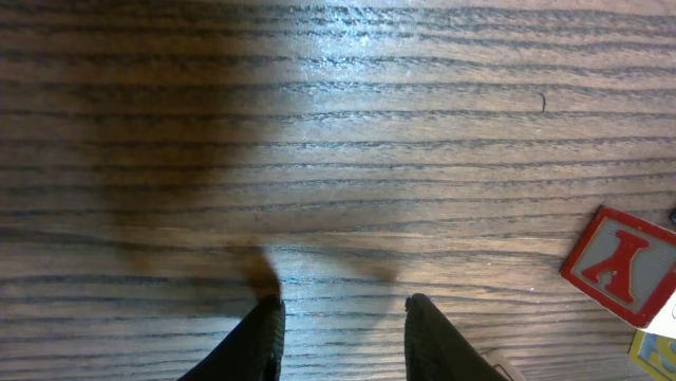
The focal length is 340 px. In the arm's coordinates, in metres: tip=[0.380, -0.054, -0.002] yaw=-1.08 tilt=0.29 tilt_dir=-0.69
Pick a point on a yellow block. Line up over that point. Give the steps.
Yellow block: at (658, 350)
Going straight down, the gripper lands at: (330, 297)
Gap right in the picture ≈ 0.144 m
Gap up in the picture ≈ -0.050 m
Picture right, in the arm's axes = (cos(yaw), sin(yaw)) = (cos(-1.08), sin(-1.08)) = (0.471, -0.882)
Picture up, in the arm's axes = (-sin(yaw), cos(yaw)) = (0.882, 0.471)
Move = gap right · picture right + gap up · picture up = 0.144 · (0.471, -0.882) + (-0.050) · (0.882, 0.471) = (0.024, -0.151) m
Goal = tip + move = (0.380, -0.054) + (0.024, -0.151) = (0.404, -0.205) m
Length of the move = √(0.024² + (-0.151)²) = 0.153 m
Lined up before moving (within 0.02 m)? 0.153 ≥ 0.02, so no
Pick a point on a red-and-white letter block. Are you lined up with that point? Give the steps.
Red-and-white letter block: at (623, 262)
Going straight down, the gripper lands at: (330, 297)
Gap right in the picture ≈ 0.091 m
Gap up in the picture ≈ 0.007 m
Picture right, in the arm's axes = (cos(yaw), sin(yaw)) = (cos(-1.08), sin(-1.08)) = (0.471, -0.882)
Picture up, in the arm's axes = (-sin(yaw), cos(yaw)) = (0.882, 0.471)
Move = gap right · picture right + gap up · picture up = 0.091 · (0.471, -0.882) + 0.007 · (0.882, 0.471) = (0.049, -0.077) m
Goal = tip + move = (0.380, -0.054) + (0.049, -0.077) = (0.429, -0.131) m
Length of the move = √(0.049² + (-0.077)²) = 0.091 m
Lined up (within 0.02 m)? 0.091 ≥ 0.02, so no
